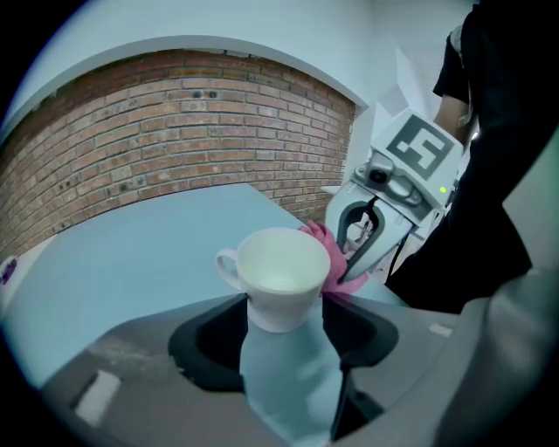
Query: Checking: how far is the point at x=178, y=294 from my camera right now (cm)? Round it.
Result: 15 centimeters.
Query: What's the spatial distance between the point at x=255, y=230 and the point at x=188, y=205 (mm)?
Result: 291 millimeters.
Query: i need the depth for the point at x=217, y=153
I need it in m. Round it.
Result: 0.53 meters.
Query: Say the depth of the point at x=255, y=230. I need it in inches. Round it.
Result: 12 inches.
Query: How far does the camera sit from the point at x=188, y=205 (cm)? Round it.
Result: 40 centimeters.
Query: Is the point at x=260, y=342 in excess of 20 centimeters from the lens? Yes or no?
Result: No.
